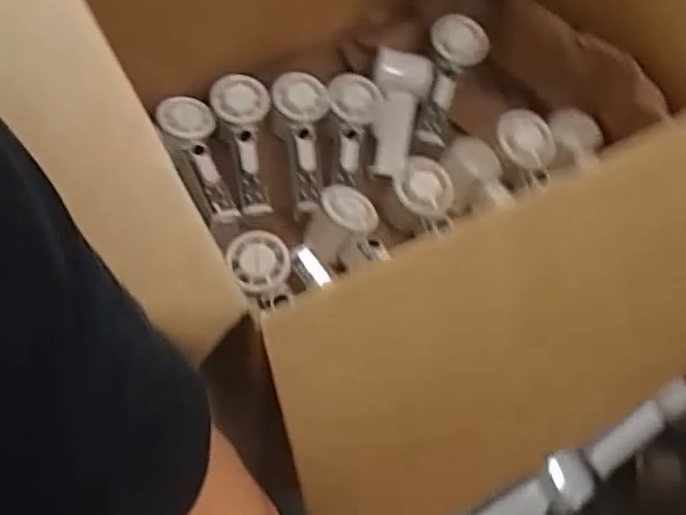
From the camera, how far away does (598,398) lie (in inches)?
18.60

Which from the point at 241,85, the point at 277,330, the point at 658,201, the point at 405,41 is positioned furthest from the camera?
the point at 405,41

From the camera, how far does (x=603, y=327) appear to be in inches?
18.01

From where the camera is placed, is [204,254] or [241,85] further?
[241,85]

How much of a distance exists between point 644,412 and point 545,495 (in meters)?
0.154

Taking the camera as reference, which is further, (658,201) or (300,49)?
(300,49)

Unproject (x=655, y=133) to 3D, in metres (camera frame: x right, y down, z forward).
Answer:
(0.175, -0.070, 0.412)

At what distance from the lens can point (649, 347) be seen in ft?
1.570

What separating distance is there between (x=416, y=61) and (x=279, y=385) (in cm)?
56.3

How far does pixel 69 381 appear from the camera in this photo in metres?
0.331

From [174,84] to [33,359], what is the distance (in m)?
0.531

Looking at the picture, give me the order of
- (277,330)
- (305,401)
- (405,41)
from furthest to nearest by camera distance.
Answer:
(405,41)
(305,401)
(277,330)

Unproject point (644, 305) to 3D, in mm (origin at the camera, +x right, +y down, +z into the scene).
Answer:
(189, 30, 464)

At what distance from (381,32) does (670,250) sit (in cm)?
46.9

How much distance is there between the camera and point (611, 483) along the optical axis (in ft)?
2.682

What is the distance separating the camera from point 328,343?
0.358 metres

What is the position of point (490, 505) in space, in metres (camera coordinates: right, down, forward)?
(0.154, 0.260, 0.775)

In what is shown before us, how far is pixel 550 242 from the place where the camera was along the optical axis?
399 mm

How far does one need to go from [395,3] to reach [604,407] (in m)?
0.506

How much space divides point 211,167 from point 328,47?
218 millimetres

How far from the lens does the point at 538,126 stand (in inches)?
29.78

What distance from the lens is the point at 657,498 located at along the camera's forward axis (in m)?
0.788
